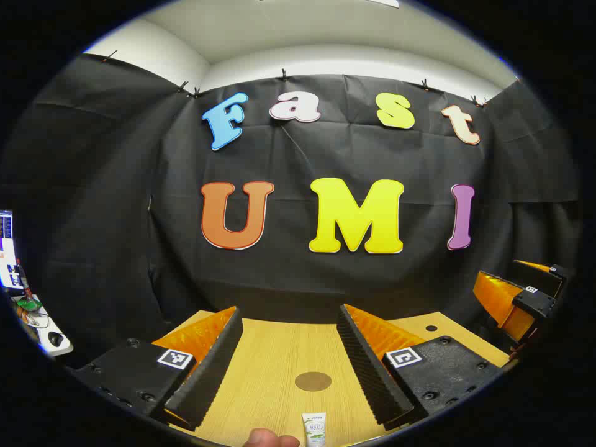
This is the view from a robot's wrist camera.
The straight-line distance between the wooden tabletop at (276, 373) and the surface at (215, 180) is 31.6 in.
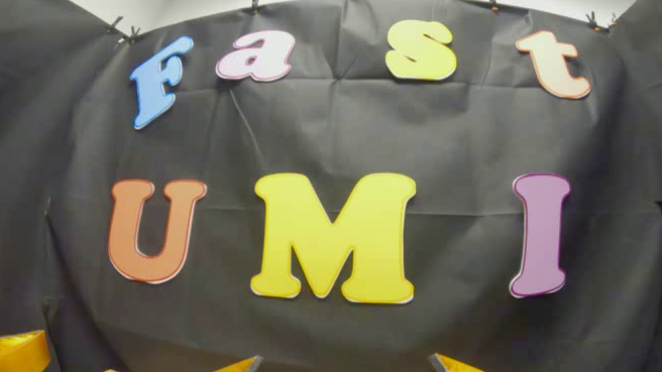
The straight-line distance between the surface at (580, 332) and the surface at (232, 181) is 38.3 in.
